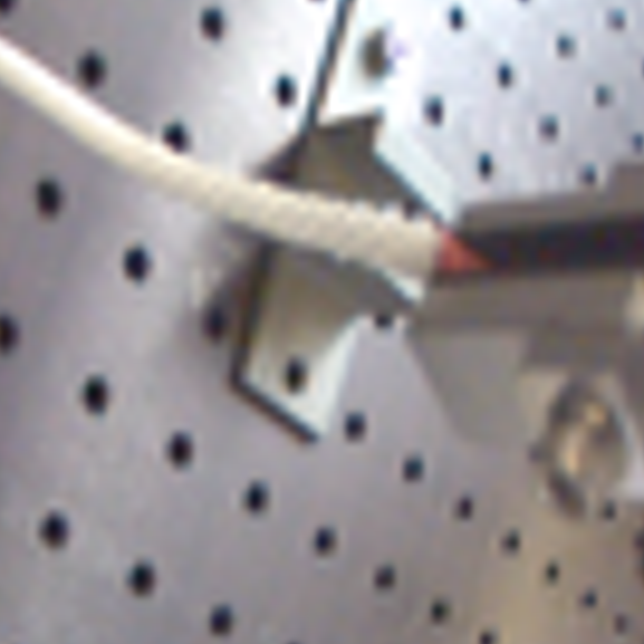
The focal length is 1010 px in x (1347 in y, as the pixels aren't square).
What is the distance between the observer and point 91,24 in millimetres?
216

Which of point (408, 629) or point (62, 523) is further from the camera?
point (408, 629)

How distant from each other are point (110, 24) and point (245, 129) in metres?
0.040

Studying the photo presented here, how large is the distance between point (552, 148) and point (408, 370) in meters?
0.085

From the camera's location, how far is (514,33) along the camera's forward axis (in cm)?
30.9

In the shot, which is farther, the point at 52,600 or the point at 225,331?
the point at 225,331

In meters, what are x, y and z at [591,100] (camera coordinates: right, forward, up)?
(0.093, 0.337, 0.057)

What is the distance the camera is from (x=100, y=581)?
21.9cm

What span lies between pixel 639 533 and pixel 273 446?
0.177m

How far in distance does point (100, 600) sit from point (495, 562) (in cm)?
13.4

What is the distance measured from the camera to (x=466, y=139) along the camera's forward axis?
29.5 centimetres

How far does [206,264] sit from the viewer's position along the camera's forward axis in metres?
0.236

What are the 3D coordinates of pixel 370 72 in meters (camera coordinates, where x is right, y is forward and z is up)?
(0.013, 0.265, 0.050)

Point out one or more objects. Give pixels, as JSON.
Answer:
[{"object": "clip", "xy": [312, 264]}]

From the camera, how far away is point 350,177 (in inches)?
9.87

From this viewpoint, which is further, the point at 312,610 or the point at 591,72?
the point at 591,72

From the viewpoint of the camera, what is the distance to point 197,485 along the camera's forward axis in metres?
0.235

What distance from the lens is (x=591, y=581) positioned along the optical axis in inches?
13.38
